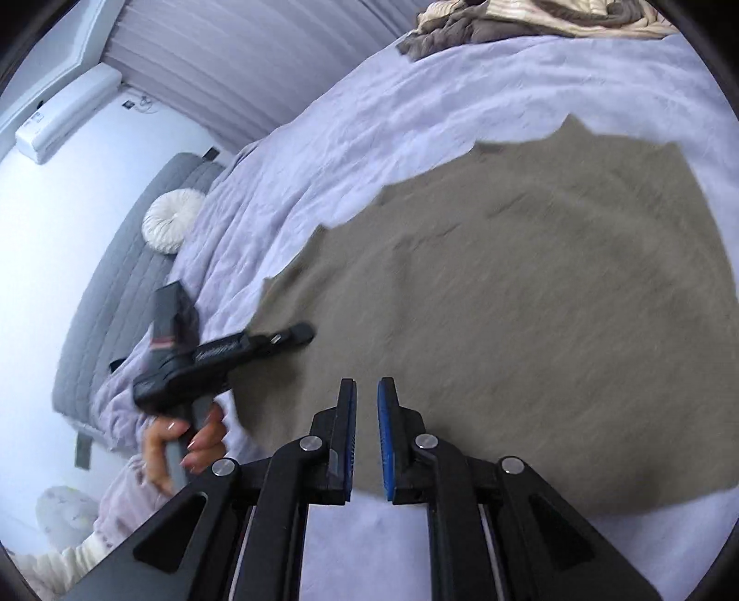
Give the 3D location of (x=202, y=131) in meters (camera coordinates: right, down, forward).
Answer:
(-1.239, -1.421, 1.597)

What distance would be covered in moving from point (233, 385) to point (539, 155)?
339 millimetres

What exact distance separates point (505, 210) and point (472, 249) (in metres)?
0.045

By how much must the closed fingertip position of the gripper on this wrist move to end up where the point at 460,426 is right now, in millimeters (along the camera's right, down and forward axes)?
(56, 28, 21)

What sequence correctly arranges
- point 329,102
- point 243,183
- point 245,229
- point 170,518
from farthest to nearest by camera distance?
point 243,183, point 329,102, point 245,229, point 170,518

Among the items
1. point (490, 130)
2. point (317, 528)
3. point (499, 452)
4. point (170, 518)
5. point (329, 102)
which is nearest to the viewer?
point (170, 518)

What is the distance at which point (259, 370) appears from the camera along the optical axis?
0.812ft

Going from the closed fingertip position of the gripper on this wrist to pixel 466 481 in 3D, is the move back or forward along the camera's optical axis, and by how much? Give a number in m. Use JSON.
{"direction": "back", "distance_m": 0.069}

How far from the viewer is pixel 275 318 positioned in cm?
32.1

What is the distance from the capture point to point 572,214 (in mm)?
151

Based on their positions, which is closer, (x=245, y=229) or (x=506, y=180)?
(x=506, y=180)

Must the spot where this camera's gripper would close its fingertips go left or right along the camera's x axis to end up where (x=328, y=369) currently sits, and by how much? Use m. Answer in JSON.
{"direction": "left", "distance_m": 0.030}

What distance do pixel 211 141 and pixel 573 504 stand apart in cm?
248.9

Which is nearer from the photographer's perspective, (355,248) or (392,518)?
(392,518)

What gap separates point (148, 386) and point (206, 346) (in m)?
0.064

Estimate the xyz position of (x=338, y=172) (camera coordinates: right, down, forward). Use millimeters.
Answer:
(-39, -230, 417)

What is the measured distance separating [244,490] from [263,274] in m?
0.454

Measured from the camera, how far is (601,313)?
0.118m

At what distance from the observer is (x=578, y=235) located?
0.143m

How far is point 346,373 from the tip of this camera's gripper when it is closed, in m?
0.094

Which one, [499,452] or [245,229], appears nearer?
[499,452]

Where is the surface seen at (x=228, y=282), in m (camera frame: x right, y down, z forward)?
(-0.325, -0.082, 0.636)

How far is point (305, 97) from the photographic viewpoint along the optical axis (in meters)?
1.385

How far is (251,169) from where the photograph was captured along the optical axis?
3.605 ft

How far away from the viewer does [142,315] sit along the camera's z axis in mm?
984

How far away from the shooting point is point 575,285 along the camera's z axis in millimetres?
136

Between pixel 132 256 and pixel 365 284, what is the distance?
53.50 inches
